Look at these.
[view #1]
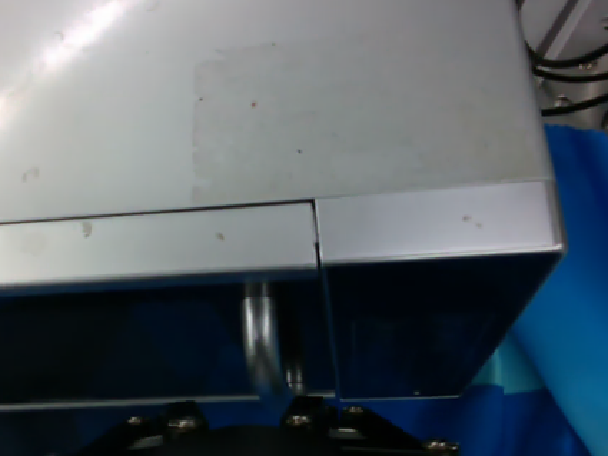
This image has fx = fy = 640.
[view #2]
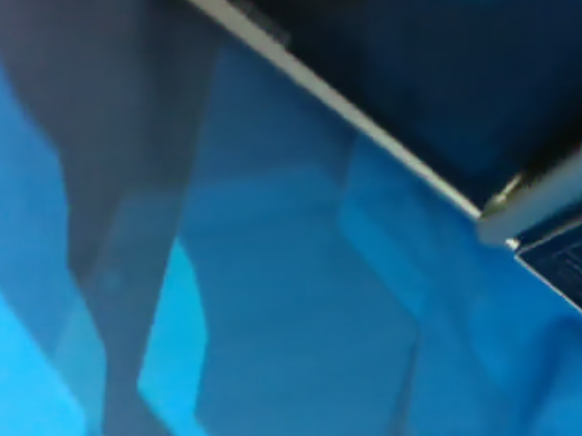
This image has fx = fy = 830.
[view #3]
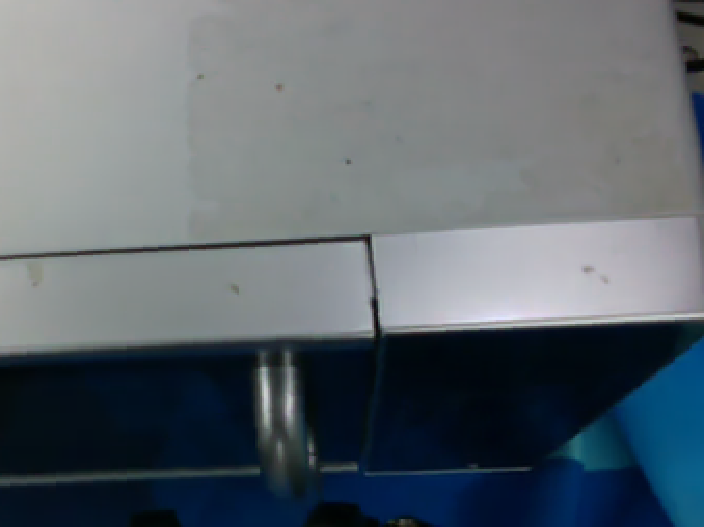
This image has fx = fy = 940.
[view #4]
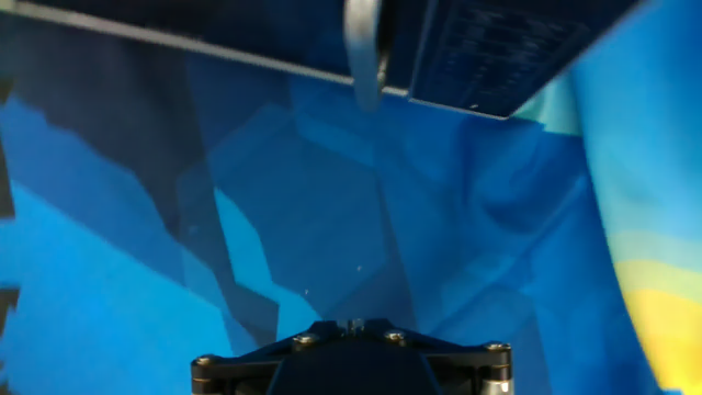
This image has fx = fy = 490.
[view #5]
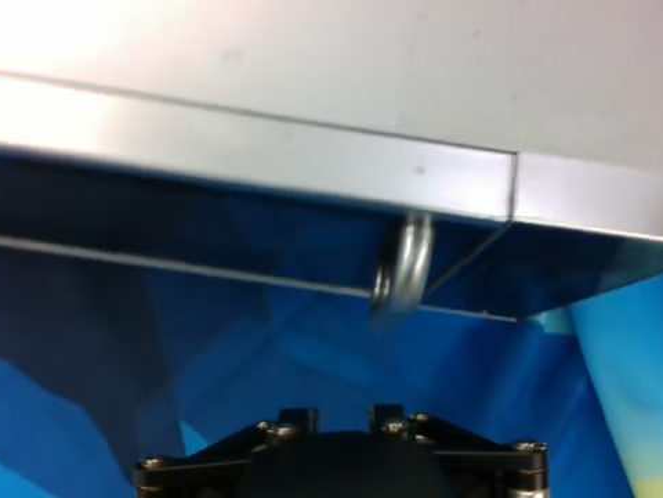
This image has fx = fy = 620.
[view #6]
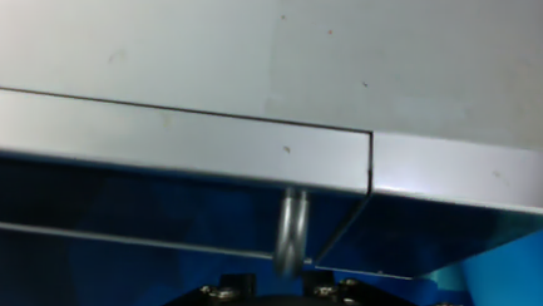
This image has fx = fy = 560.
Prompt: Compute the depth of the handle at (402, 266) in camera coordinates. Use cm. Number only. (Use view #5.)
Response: 24.4

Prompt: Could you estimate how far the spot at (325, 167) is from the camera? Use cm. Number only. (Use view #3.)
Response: 22.3

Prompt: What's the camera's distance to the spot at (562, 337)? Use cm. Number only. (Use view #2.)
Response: 45.3

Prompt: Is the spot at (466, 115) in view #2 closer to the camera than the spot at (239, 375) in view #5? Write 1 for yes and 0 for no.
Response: 1

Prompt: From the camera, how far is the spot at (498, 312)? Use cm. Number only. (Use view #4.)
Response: 40.3

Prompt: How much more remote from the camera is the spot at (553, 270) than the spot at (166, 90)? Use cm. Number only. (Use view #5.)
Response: 5.8

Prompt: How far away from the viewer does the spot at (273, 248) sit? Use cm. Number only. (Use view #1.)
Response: 21.0

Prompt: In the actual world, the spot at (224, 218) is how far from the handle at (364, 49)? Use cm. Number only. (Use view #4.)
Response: 24.3

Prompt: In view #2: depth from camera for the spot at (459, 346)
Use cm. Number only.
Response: 44.8

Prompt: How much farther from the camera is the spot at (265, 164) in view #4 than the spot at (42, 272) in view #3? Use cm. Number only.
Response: 20.4

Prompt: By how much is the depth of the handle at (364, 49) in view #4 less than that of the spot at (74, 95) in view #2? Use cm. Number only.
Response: 25.2

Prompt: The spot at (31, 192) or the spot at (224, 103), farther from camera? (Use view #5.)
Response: spot at (31, 192)

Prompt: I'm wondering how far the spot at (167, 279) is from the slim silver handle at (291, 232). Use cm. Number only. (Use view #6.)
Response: 25.4

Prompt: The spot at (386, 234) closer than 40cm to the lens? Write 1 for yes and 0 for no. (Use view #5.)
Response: 1

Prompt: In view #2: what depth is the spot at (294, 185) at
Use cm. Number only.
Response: 46.6

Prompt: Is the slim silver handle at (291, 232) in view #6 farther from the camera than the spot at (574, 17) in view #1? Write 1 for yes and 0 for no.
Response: 0

